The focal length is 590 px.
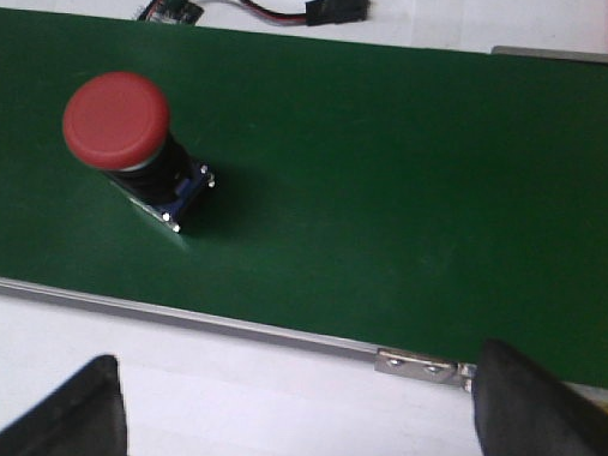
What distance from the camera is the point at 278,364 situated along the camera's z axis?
1.044 feet

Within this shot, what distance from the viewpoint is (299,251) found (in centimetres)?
26.4

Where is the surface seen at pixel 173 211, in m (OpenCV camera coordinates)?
(-0.057, -0.007, 0.254)

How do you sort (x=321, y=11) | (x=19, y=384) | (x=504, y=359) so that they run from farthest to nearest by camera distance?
(x=321, y=11), (x=19, y=384), (x=504, y=359)

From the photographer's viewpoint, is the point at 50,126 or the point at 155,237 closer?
the point at 155,237

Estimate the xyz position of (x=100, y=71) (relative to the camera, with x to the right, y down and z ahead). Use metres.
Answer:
(-0.105, -0.080, 0.303)

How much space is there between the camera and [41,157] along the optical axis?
11.44 inches

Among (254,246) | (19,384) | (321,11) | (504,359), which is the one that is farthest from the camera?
(321,11)

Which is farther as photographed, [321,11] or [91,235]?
[321,11]

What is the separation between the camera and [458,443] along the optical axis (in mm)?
297

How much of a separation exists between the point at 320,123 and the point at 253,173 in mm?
40

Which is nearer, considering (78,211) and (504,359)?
(504,359)

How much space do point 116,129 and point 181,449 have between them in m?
0.185

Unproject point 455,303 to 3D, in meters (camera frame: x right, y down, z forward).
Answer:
(0.064, 0.032, 0.251)

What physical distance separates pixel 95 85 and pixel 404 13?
9.40 inches

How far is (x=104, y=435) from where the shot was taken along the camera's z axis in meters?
0.100

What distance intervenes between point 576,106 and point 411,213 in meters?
0.090

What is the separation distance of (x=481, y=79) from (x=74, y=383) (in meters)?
0.241

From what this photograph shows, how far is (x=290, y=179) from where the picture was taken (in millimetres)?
275

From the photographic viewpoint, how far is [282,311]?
0.256m

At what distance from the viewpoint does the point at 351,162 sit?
0.903 feet

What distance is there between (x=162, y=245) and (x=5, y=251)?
0.075 m

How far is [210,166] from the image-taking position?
0.922 feet
